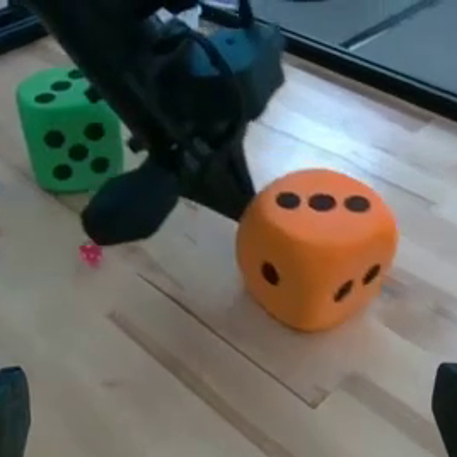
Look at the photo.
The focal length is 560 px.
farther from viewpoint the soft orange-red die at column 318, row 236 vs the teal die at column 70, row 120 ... The teal die.
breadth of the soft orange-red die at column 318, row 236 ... 10.6 centimetres.
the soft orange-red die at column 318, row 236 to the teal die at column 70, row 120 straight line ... 23.1 centimetres.
